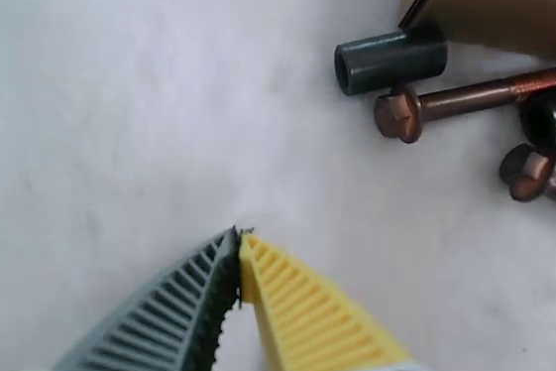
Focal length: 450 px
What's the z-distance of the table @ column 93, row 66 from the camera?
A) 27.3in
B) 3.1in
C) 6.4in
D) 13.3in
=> C
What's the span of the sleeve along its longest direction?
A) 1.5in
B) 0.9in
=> A
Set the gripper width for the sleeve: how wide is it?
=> 0.7in.
